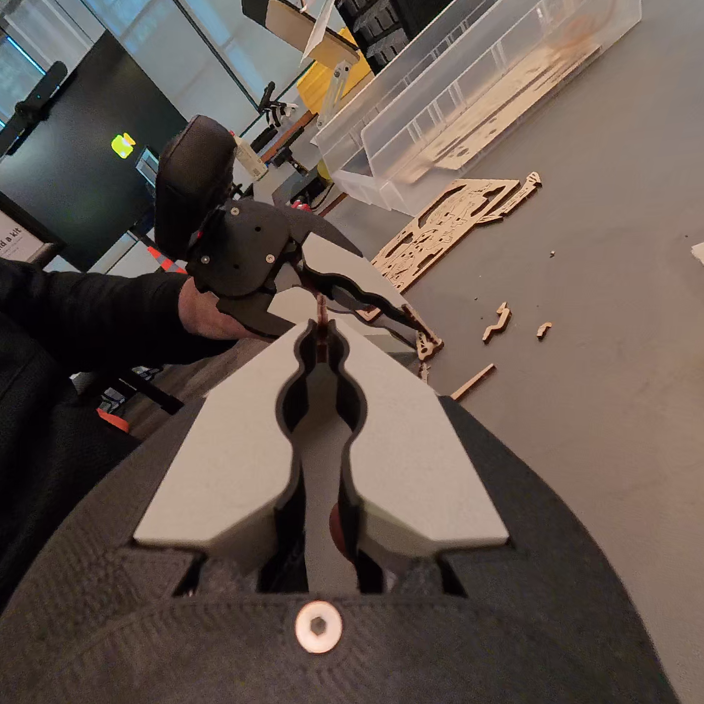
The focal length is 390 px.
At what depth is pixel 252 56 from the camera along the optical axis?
418.9cm

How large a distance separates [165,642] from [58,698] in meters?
0.01

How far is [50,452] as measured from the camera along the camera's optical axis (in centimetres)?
23.2

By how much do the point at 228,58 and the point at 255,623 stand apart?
5366 mm

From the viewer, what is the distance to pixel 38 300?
360 millimetres

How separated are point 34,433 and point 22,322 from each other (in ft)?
0.58

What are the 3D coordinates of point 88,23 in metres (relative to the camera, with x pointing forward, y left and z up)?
(3.686, 2.631, 3.232)

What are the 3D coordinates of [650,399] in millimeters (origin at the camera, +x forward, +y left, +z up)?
(166, -119, -19)

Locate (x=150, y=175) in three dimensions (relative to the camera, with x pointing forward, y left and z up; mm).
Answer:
(1683, 917, 787)

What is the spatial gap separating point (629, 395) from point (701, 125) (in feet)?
0.64

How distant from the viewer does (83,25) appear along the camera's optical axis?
367.8 centimetres

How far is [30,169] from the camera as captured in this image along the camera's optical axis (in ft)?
9.88

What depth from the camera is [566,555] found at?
0.209ft

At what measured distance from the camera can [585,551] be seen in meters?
0.07

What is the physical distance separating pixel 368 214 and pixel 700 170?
34.0 cm

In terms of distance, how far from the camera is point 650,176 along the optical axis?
249 mm

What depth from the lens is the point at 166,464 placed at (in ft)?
0.24

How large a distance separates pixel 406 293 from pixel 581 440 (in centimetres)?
18.8
